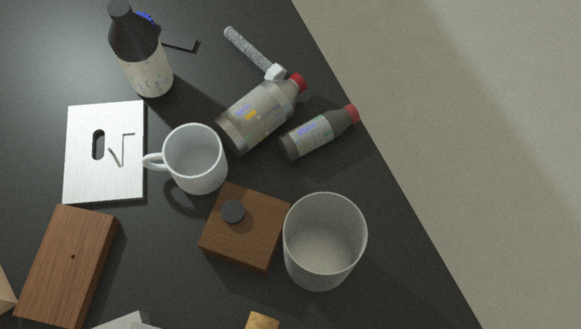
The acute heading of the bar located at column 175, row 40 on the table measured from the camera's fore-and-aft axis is 75°.
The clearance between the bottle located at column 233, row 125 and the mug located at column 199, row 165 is 13 millimeters.
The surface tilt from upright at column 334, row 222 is 1°.
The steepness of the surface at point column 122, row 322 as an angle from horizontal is 0°.
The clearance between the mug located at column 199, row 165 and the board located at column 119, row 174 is 20 millimeters.
